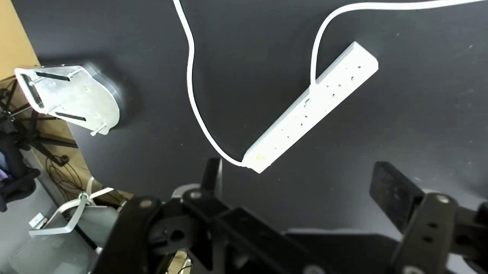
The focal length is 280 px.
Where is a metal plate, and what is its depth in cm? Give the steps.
Location: (80, 99)
Edge pixels: (15, 70), (119, 115)
Size in pixels = √((119 − 15)² + (115 − 70)²) = 113 px
Actual size ≈ 28.4 cm
Depth = focal length × actual size / size in pixels = 280 × 28.4 / 113 = 70.4 cm
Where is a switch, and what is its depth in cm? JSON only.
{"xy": [260, 157], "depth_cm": 59.3}
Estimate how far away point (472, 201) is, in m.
0.550
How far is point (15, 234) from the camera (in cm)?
222.9
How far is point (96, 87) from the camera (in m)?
0.633
